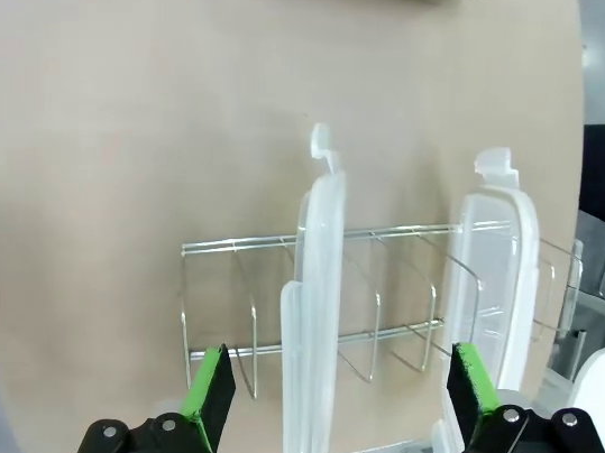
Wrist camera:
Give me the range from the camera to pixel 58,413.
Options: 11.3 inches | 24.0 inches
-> 11.3 inches
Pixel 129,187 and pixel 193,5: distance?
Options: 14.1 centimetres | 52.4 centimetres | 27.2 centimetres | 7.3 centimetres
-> 14.1 centimetres
